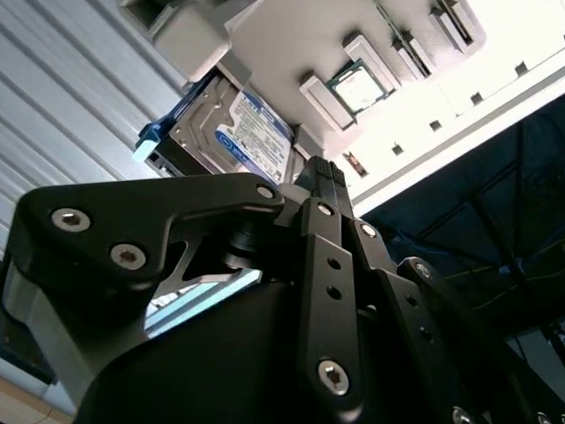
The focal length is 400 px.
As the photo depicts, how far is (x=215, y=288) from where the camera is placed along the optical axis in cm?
49.2

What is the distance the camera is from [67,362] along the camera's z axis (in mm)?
69

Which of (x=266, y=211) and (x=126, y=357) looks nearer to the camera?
(x=126, y=357)

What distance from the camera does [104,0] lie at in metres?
0.321

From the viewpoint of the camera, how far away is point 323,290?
0.274 ft

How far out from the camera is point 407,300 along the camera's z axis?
9.2 centimetres

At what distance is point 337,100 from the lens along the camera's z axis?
0.334 metres

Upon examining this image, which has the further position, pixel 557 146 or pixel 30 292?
pixel 557 146

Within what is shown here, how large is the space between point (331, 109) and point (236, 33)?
0.098 metres

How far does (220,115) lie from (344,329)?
21.4cm

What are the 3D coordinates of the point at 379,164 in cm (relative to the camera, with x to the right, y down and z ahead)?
(9.4, -4.6, 38.1)

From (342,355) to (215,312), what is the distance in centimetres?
2.5

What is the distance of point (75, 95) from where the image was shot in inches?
14.51

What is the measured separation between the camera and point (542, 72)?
0.319 m

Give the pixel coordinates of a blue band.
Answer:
(227,144)

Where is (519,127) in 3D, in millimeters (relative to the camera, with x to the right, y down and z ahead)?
(690, -248, 1125)

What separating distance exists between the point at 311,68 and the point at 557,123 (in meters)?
1.127

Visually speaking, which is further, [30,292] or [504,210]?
[504,210]
